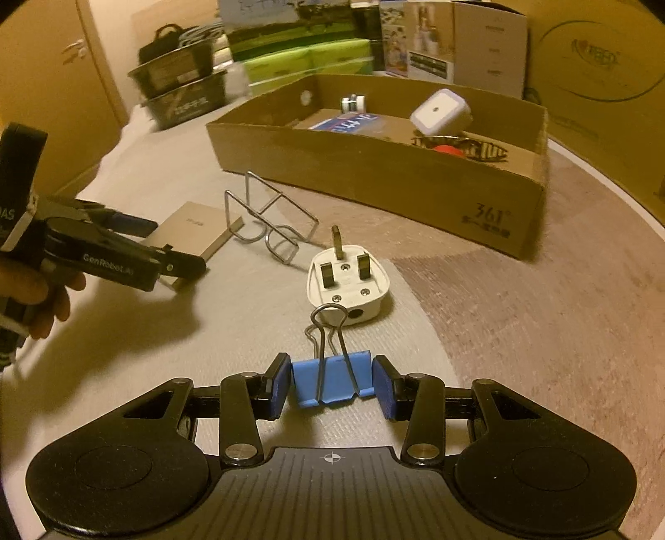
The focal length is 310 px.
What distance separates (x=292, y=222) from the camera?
258 mm

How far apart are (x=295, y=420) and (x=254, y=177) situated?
246mm

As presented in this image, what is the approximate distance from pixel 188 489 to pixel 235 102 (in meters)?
0.722

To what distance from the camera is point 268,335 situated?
0.625ft

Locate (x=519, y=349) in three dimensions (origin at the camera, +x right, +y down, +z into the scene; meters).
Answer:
(0.112, 0.037, 0.159)

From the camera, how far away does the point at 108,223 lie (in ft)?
0.749

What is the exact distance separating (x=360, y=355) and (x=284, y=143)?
200mm

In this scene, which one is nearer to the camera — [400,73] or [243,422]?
[243,422]

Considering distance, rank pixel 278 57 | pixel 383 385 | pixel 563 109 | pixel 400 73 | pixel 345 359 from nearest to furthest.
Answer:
pixel 383 385, pixel 345 359, pixel 563 109, pixel 278 57, pixel 400 73

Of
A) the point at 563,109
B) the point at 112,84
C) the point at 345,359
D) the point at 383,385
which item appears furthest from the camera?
the point at 112,84

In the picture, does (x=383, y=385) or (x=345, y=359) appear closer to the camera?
(x=383, y=385)

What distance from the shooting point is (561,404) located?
0.131m

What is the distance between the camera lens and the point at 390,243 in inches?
8.96

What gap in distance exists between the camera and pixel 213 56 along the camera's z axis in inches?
19.84

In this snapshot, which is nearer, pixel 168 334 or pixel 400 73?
pixel 168 334

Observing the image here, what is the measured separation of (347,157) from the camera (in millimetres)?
227

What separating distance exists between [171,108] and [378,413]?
0.688 metres

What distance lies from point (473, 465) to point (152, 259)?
0.187 metres

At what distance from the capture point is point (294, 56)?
18.64 inches

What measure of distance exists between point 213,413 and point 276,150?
0.799 feet

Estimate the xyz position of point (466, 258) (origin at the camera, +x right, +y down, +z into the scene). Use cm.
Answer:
(9.7, -2.1, 20.9)

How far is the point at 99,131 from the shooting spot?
1250 mm

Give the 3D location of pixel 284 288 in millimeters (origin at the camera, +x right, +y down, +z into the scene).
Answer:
(-32, 1, 213)
